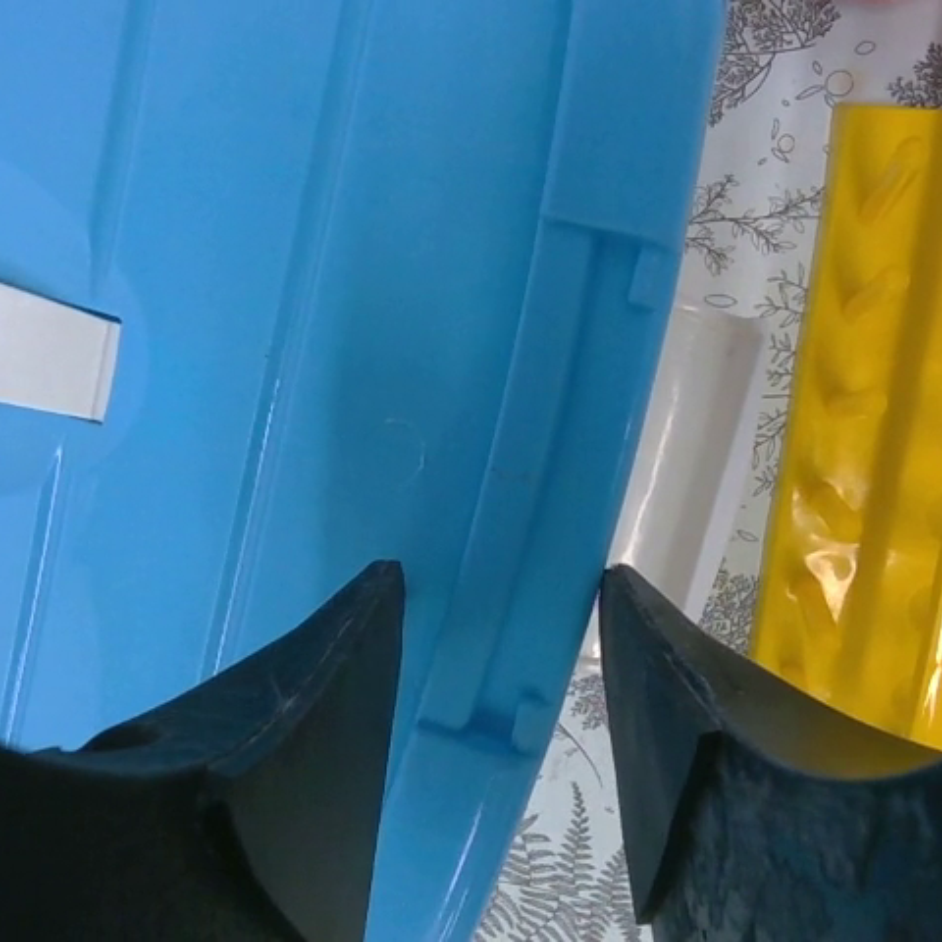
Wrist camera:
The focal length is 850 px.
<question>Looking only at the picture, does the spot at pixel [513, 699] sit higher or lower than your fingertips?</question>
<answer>lower</answer>
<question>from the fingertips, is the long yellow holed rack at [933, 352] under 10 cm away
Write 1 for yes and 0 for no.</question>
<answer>0</answer>
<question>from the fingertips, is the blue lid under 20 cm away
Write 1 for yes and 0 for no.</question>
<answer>1</answer>
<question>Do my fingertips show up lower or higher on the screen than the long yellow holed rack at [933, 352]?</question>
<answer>lower</answer>
